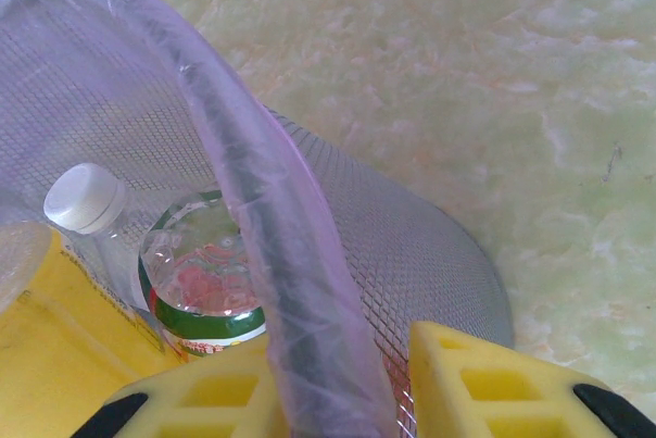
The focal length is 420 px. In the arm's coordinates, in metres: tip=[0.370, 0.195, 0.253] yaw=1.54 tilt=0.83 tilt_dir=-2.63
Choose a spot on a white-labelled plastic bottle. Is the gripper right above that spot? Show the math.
White-labelled plastic bottle: at (90, 203)
Going straight down, the gripper lands at: (527, 299)
Gap right in the image ≈ -0.150 m
Gap up in the image ≈ 0.050 m
Image right, in the arm's axes = (cos(yaw), sin(yaw)) = (cos(1.54), sin(1.54)) = (0.031, 1.000)
Image up, in the arm's axes = (-sin(yaw), cos(yaw)) = (-1.000, 0.031)
Move = gap right × image right + gap up × image up = -0.150 × (0.031, 1.000) + 0.050 × (-1.000, 0.031) = (-0.055, -0.148) m
New position = tip + move = (0.370, 0.195) + (-0.055, -0.148) = (0.315, 0.047) m
Length of the move = √((-0.055)² + (-0.148)²) = 0.158 m
Lined up (within 0.02 m)? 0.158 ≥ 0.02, so no
